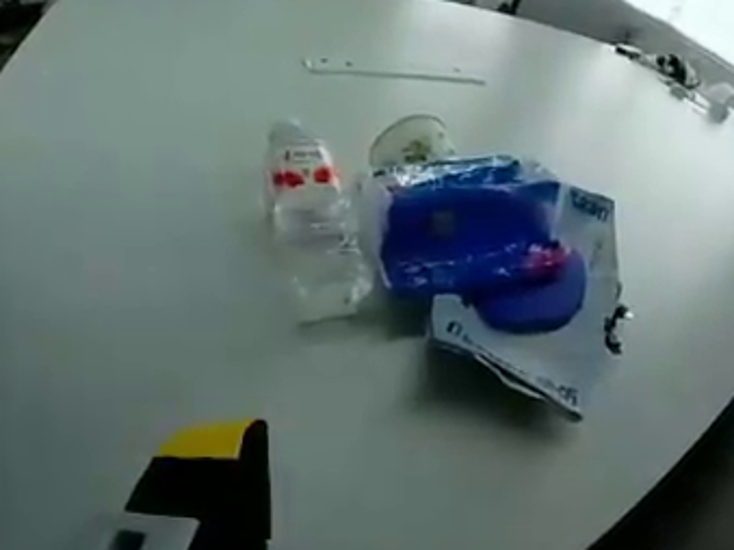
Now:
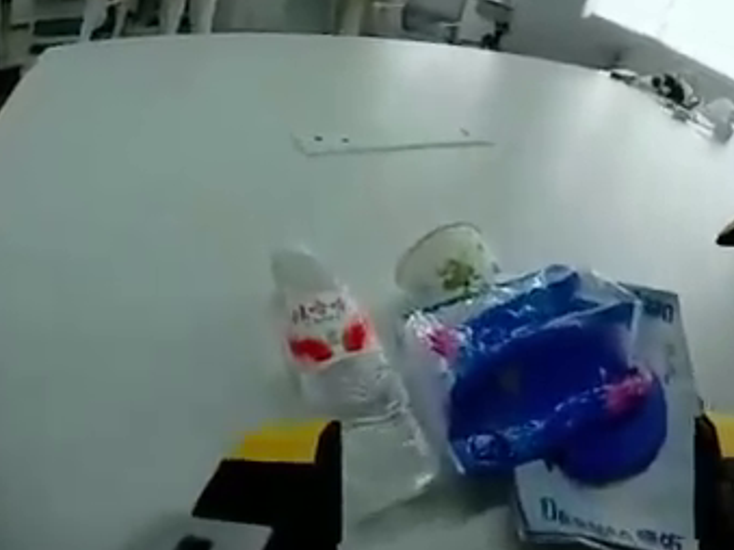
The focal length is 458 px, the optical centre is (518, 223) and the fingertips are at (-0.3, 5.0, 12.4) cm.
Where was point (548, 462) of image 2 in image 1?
[466, 300]
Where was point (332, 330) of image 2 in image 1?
[306, 168]
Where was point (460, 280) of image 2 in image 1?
[418, 156]
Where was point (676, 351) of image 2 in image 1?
[604, 245]
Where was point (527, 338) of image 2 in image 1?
[460, 190]
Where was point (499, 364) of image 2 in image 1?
[433, 206]
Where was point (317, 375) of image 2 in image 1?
[289, 212]
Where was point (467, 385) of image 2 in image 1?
[403, 214]
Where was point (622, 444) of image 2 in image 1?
[536, 303]
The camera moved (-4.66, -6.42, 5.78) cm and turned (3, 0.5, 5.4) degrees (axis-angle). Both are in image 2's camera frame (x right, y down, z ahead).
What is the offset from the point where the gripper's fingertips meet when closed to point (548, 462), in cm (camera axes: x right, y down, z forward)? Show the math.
Same point in image 1: (466, 300)
Lens distortion: too large to triangulate
Depth by eye ~ 22.7 cm
Right of the camera ~ 1.7 cm
Down from the camera ~ 13.1 cm
From the fingertips = (right, down, depth) - fingertips = (1.7, 13.1, 22.7) - (-0.3, 5.0, 12.4) = (2.0, 8.1, 10.3) cm
Is that point where the fingertips would close? no
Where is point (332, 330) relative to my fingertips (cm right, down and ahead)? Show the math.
Same point in image 1: (306, 168)
Lens distortion: too large to triangulate
Depth by eye ~ 22.0 cm
Right of the camera ~ -9.7 cm
Down from the camera ~ 5.5 cm
From the fingertips = (right, down, depth) - fingertips = (-9.7, 5.5, 22.0) - (-0.3, 5.0, 12.4) = (-9.4, 0.5, 9.6) cm
Is that point where the fingertips would close? no
